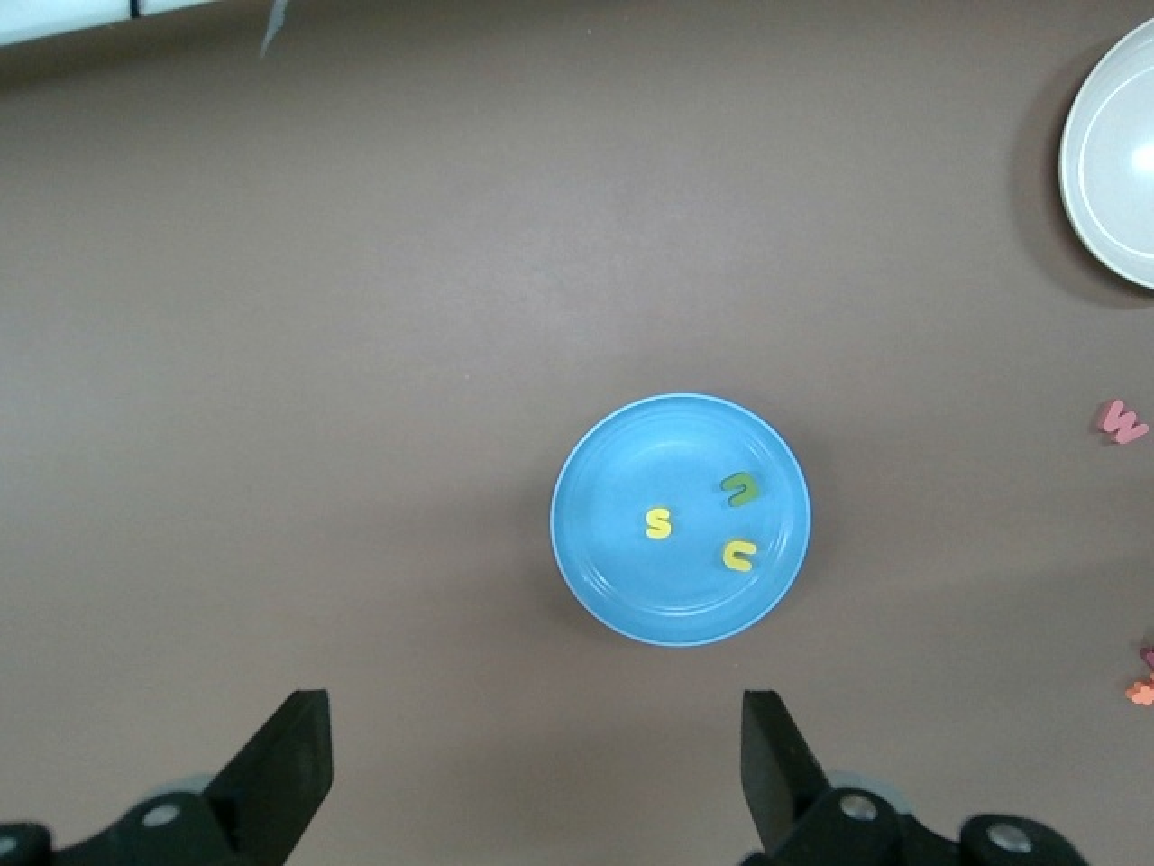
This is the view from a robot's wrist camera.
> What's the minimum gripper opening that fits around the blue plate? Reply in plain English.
About 19.6 centimeters, judging by the image.
